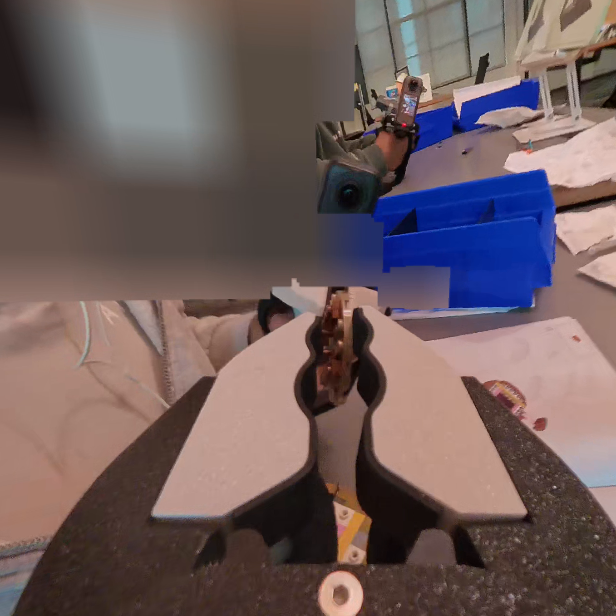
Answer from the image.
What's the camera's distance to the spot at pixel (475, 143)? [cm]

roughly 116.1 centimeters

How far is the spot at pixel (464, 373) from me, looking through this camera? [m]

roughly 0.336 meters

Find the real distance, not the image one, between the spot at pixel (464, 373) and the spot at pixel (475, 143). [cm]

roughly 107.8 centimeters

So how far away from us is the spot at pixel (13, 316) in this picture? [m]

roughly 0.212 meters

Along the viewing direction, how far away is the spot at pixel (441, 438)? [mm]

roughly 72 millimeters

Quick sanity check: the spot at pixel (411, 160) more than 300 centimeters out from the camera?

no

